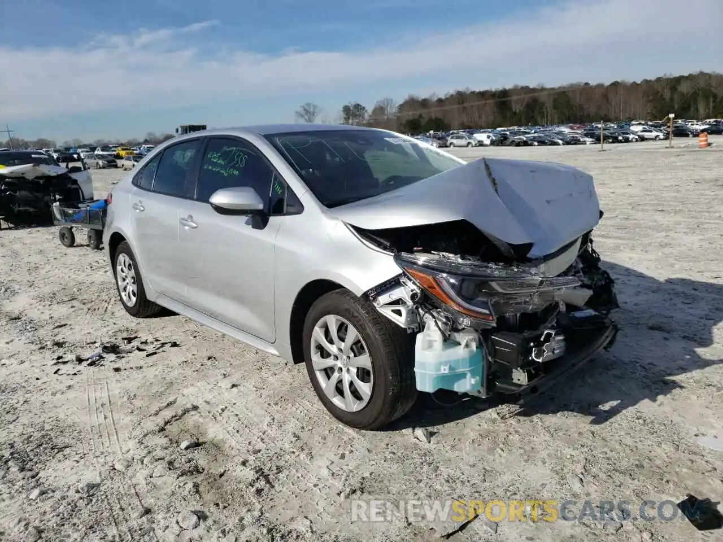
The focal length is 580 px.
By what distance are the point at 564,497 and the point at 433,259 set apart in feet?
4.28

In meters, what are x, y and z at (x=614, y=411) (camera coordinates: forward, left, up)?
(3.49, -1.51, -0.84)

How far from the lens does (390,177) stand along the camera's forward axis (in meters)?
4.12

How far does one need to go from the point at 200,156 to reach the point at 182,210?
0.46 metres

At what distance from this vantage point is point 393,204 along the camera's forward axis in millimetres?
3238

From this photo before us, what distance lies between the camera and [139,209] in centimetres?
517

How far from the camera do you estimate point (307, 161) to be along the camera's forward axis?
3.95 meters

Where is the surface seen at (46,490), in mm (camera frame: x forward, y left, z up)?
(2994, 1612, -1123)

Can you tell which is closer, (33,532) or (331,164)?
(33,532)

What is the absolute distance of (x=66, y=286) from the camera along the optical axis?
23.6 feet

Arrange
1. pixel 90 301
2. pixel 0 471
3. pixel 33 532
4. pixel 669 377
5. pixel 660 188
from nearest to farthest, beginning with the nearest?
pixel 33 532
pixel 0 471
pixel 669 377
pixel 90 301
pixel 660 188

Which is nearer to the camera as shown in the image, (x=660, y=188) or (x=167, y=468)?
(x=167, y=468)

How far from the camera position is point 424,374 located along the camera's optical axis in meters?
2.96

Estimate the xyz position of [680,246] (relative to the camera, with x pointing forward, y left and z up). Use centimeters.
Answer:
(749, -409, 31)

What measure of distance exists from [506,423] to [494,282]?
973mm

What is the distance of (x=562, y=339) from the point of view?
10.4 feet

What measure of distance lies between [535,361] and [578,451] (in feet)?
1.82

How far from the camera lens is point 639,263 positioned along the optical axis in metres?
6.79

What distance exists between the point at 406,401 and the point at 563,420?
0.99 m

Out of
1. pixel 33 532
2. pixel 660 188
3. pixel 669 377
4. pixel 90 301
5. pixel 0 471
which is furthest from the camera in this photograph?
pixel 660 188

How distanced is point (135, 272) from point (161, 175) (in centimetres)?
97

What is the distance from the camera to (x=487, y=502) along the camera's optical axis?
2764mm

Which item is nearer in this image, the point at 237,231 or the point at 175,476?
the point at 175,476
